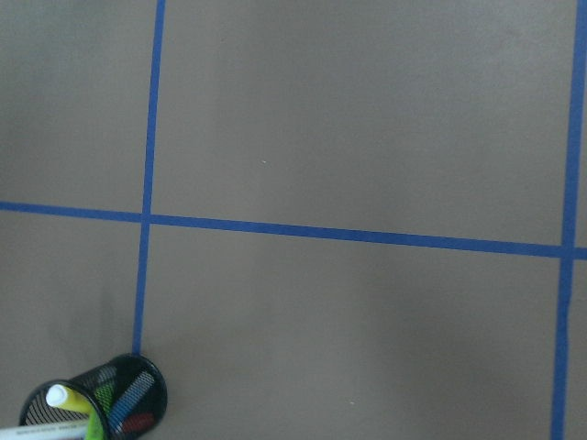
Query: How do the spot at [205, 85] and the spot at [569, 71] compare, which is closer to the camera?
Result: the spot at [569, 71]
Query: Could you work out the distance between the spot at [227, 230] and the spot at [156, 345] (centimeters)? Round it. Spell it out.
Result: fourteen centimetres
Query: Distance of the spot at [104, 315] from the lens (centimeters)? Round it. Spell it out.
Result: forty-five centimetres
Query: depth from camera for the spot at [517, 57]
I need it in centimeters. Round it. Spell it out.
Result: thirty-six centimetres
Query: Report the depth value at the spot at [227, 230]. I need it in centimeters. Round it. Spell it out.
Result: forty-two centimetres
Query: Estimate the camera's range to the spot at [502, 293]. I need it in centimeters. Round it. Spell it out.
Result: thirty-six centimetres
